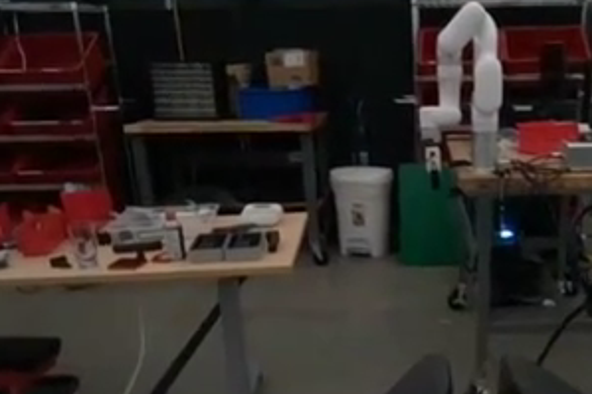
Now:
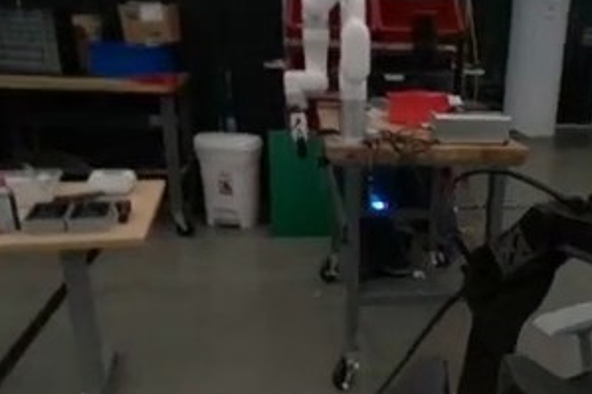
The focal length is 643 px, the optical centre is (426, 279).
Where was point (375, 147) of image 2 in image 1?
[506, 177]
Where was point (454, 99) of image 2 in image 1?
[583, 127]
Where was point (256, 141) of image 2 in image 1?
[387, 174]
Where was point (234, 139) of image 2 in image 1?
[367, 172]
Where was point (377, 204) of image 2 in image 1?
[505, 233]
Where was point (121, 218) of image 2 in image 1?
[271, 248]
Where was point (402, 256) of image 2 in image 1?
[532, 284]
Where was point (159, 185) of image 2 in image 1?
[302, 216]
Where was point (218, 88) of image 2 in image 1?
[352, 124]
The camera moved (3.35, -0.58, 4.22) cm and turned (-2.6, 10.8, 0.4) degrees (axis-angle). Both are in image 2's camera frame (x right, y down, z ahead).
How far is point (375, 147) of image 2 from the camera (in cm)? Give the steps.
In image 1: (506, 177)
Lens distortion: small
Corrected for the turn = (506, 177) rotated by (2.6, -10.8, -0.4) degrees = (384, 147)
Shift in x = 384 - 375 = 9 px, too small to triangulate
Depth by eye ≈ 244.7 cm
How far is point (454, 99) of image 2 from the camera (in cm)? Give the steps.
In image 1: (583, 127)
Lens distortion: small
Corrected for the turn = (583, 127) rotated by (2.6, -10.8, -0.4) degrees = (459, 100)
Shift in x = 459 - 454 = 5 px, too small to triangulate
Depth by eye ≈ 291.7 cm
